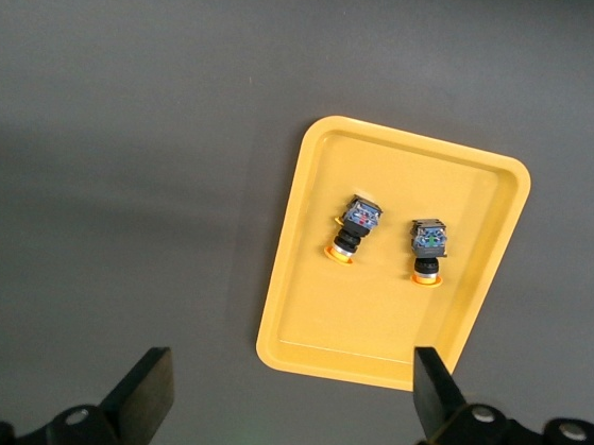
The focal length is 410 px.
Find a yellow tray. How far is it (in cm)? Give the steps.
Pixel: (343, 322)
Edge pixels: (281, 236), (488, 285)
Span in pixels = sqrt((488 - 281)^2 + (285 - 236)^2) = 213 px
Actual span: about 26.3 cm
Depth = focal length * actual span / span in pixels = 410 * 26.3 / 213 = 50.6 cm
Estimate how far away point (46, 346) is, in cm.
54.6
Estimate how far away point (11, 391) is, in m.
0.567
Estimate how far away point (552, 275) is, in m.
0.535
